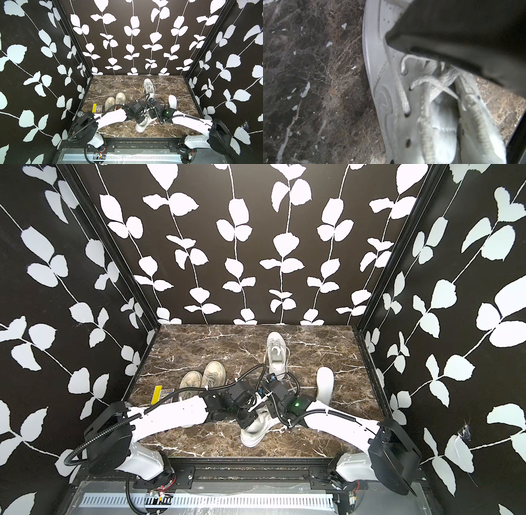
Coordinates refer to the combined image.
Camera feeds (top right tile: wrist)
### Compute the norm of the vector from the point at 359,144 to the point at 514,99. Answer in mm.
211 millimetres

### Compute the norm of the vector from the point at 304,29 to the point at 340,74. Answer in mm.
67 millimetres

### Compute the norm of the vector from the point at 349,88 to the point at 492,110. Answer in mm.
188 millimetres

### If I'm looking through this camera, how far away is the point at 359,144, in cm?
16.2 centimetres

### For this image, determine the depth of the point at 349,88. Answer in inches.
6.6 inches

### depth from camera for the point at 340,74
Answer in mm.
169 millimetres

